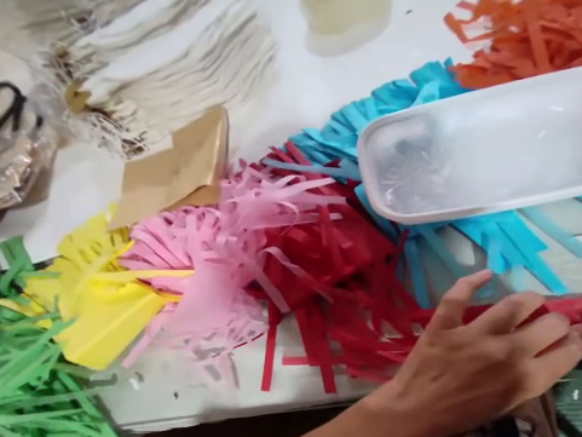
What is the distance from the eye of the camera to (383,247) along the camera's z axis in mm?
350

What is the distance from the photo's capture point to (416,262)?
0.346 m

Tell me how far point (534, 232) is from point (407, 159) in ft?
0.448

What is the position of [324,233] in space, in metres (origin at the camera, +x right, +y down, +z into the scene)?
(0.030, 0.019, 0.355)

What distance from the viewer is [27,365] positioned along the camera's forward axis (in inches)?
15.05

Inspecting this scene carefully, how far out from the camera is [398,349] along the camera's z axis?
0.978 ft

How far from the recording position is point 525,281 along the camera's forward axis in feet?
0.995

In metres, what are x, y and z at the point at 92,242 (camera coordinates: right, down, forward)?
(-0.259, 0.043, 0.512)

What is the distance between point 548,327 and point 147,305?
1.206 ft

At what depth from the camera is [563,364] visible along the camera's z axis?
0.694ft

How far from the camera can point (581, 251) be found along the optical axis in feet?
1.001

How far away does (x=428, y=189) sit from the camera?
340 millimetres

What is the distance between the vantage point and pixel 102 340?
376 mm

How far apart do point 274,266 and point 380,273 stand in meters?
0.094

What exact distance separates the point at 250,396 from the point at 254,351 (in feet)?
0.190

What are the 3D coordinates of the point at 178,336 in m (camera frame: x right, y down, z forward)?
(-0.119, 0.158, 0.372)
